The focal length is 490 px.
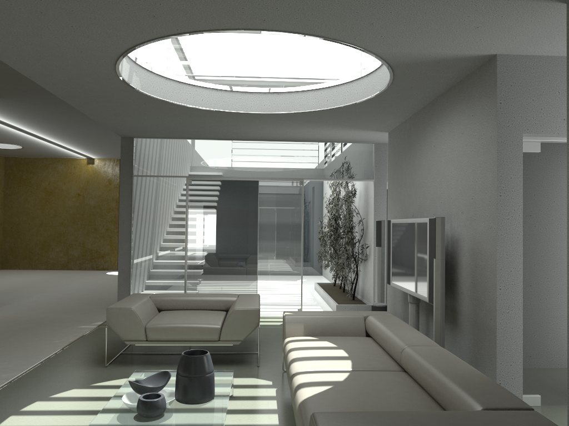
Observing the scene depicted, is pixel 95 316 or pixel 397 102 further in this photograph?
pixel 95 316

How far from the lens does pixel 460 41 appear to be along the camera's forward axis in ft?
11.4

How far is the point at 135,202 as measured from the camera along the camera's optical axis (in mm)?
7487

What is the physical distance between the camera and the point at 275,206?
24.8 feet

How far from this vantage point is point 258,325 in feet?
15.7

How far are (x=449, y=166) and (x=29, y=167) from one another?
13322 mm

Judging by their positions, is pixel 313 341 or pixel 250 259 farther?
pixel 250 259

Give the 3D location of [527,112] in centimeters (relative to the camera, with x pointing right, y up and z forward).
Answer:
(184, 76, 372)

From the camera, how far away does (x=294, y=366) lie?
11.1 ft

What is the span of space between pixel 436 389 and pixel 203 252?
17.3ft

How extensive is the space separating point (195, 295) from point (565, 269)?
12.0ft

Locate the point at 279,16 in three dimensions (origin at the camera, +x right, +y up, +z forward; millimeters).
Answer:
(-33, 1241, 3105)

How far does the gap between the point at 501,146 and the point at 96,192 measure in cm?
1294

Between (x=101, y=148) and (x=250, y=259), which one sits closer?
(x=250, y=259)

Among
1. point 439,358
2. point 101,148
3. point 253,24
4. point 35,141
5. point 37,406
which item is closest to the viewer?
point 439,358

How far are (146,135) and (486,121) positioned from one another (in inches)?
199

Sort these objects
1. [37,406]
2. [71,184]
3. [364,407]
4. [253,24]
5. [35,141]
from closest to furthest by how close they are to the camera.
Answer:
[364,407], [253,24], [37,406], [35,141], [71,184]

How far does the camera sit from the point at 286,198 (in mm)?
7563

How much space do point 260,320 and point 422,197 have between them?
3.07 metres

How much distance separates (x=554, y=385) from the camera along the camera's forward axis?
3.85 m

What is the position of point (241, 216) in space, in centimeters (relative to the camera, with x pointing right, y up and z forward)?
(-66, -5, 752)

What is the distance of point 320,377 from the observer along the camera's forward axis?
3.11 metres

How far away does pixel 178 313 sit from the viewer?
5284 millimetres
